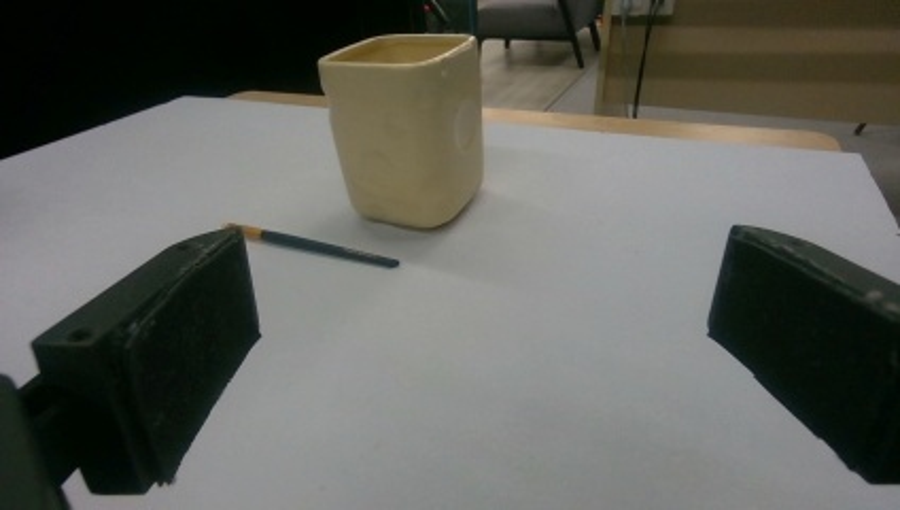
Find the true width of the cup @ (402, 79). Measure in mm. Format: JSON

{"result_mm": 98}

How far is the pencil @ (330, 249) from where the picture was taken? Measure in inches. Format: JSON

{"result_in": 11.9}

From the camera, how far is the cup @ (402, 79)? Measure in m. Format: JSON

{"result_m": 0.256}

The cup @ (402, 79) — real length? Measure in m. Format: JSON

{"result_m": 0.139}

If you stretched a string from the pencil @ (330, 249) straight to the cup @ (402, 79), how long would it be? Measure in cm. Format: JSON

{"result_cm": 11.7}

